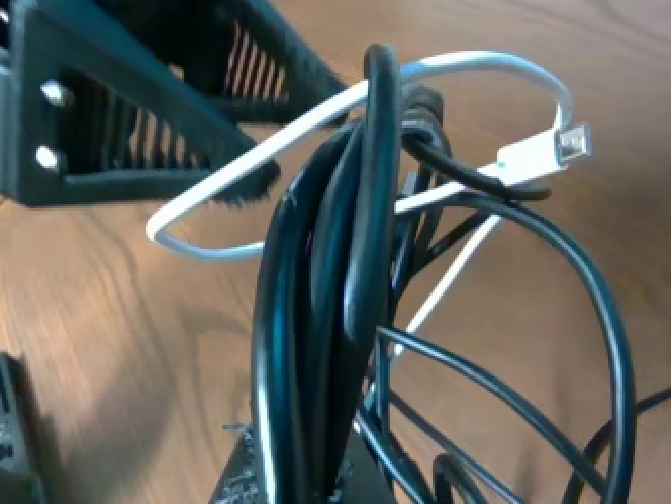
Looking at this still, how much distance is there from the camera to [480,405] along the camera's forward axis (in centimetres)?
40.2

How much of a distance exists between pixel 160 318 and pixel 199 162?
1.401 feet

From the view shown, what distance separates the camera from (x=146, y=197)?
7.66 inches

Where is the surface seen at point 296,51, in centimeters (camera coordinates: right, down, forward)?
(-1.5, -7.4, 24.2)

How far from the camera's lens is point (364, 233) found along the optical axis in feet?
0.27

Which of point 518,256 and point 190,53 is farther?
point 518,256

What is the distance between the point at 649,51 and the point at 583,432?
326 mm

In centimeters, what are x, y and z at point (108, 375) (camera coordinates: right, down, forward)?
(-20.1, 10.9, 56.6)

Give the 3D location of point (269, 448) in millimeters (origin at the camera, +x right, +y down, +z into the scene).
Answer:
(-7, 22, 73)

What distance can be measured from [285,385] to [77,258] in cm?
70.3

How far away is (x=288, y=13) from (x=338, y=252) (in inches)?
34.42

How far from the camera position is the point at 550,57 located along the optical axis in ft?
1.91

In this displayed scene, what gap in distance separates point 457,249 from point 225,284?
20.9 centimetres

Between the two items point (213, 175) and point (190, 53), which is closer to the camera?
point (213, 175)

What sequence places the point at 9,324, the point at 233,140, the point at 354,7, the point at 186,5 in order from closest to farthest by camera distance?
the point at 233,140, the point at 186,5, the point at 9,324, the point at 354,7

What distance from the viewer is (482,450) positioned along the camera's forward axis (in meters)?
0.38

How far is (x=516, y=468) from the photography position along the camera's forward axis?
369 mm

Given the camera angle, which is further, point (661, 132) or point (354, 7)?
point (354, 7)

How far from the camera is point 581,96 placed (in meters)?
0.54

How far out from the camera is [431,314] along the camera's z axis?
45.9 centimetres

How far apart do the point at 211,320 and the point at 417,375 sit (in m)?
0.20

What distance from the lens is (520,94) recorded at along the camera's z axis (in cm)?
56.7

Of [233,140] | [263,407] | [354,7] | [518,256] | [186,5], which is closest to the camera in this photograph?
[263,407]
